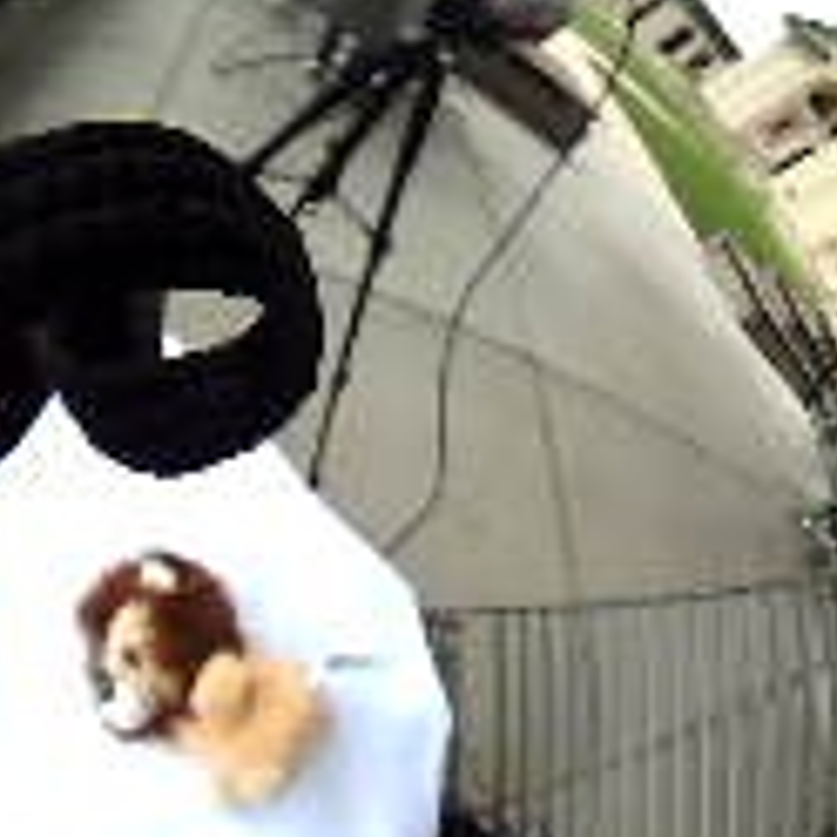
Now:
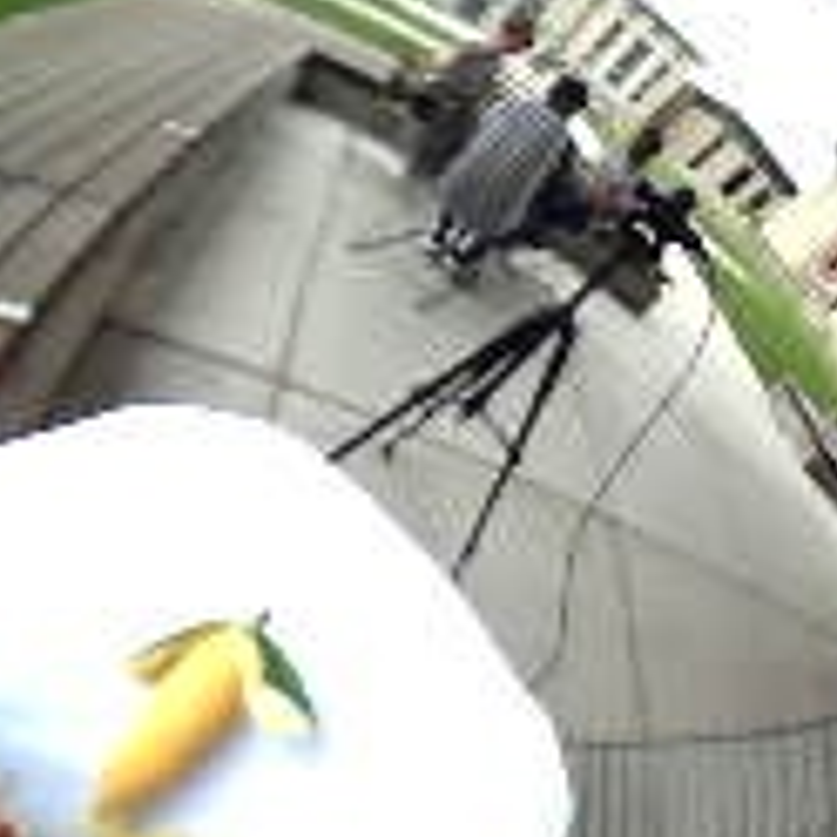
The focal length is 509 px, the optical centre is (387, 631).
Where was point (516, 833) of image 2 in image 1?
[344, 770]
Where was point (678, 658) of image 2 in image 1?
[605, 512]
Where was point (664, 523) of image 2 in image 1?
[590, 368]
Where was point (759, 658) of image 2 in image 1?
[692, 515]
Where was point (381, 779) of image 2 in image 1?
[75, 705]
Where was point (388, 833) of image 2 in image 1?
[95, 798]
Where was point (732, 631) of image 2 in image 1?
[663, 485]
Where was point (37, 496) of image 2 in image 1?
out of view
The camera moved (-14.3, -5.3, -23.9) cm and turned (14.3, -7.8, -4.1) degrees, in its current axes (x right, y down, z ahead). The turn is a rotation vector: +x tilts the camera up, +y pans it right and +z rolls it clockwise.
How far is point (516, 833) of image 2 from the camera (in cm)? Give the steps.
Match in image 1: (344, 770)
Lens distortion: too large to triangulate
Depth ~ 55.6 cm
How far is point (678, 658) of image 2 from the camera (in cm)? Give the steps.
Match in image 1: (605, 512)
Lens distortion: too large to triangulate
Depth ~ 219.8 cm
